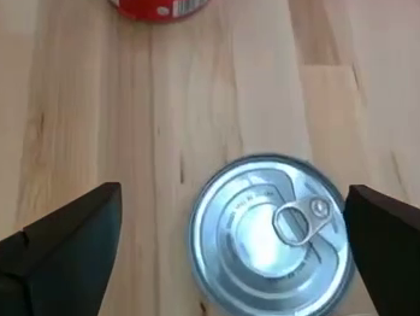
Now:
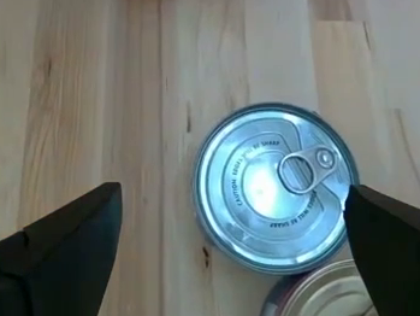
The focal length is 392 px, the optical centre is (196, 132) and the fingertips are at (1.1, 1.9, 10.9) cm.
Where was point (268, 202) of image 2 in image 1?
[264, 255]
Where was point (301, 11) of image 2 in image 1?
[290, 55]
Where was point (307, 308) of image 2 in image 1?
out of view
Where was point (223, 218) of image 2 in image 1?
[219, 273]
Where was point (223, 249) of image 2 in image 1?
[220, 305]
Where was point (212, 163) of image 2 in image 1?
[206, 216]
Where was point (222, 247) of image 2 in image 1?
[219, 304]
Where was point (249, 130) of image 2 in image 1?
[243, 181]
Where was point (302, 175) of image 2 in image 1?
[297, 226]
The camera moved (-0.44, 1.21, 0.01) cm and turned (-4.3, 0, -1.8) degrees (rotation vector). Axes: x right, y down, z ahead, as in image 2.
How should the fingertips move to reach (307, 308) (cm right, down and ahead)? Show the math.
In image 1: out of view, so can't triangulate
Depth by eye ≈ 17.1 cm
Right of the camera = (x - centre x) * depth / focal length = (307 - 196) * 17.1 / 392 = 4.8 cm
Down from the camera = (y - centre y) * depth / focal length = (308 - 132) * 17.1 / 392 = 7.7 cm
Offset = (right, down, depth) - fingertips = (4.8, 7.7, 17.1) - (1.1, 1.9, 10.9) = (3.7, 5.8, 6.2) cm
Between the fingers? no
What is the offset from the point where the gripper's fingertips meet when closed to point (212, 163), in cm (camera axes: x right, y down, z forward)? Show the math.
In image 1: (206, 216)
Lens distortion: small
Without the rotation = (206, 216) rotated by (4.3, 0, 1.8) degrees = (204, 186)
Disparity in y = 186 - 163 = 23 px
Pixels from centre = 186 - 132 = 54 px
Depth = (focal length * move down - pixels from centre * move ahead) / disparity = (392 * 1.21 - 54 * 0.01) / 23 = (474.32 - 0.54) / 23 = 473.78 / 23 = 20.6 cm
Right of the camera = (x - centre x) * depth / focal length = (212 - 196) * 20.6 / 392 = 0.8 cm
Down from the camera = (y - centre y) * depth / focal length = (163 - 132) * 20.6 / 392 = 1.6 cm
Offset = (right, down, depth) - fingertips = (0.8, 1.6, 20.6) - (1.1, 1.9, 10.9) = (-0.3, -0.3, 9.7) cm
Between the fingers? no
